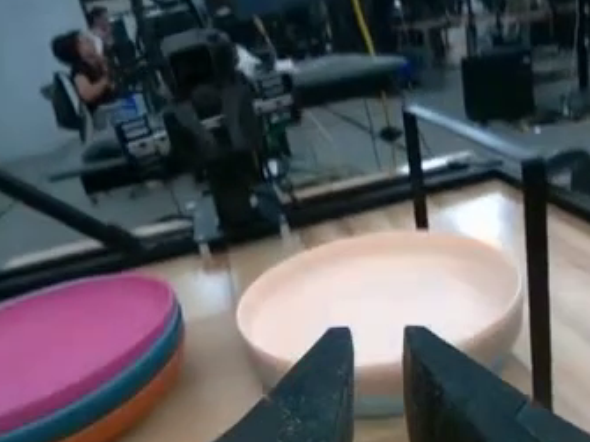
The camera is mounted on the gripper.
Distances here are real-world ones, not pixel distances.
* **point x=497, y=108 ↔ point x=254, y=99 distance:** 373 centimeters
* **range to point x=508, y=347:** 32 centimeters
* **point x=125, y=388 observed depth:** 32 centimeters
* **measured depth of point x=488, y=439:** 6 centimeters
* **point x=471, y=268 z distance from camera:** 40 centimeters
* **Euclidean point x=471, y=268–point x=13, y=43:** 477 centimeters
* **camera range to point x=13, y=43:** 441 centimeters
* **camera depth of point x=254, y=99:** 61 centimeters
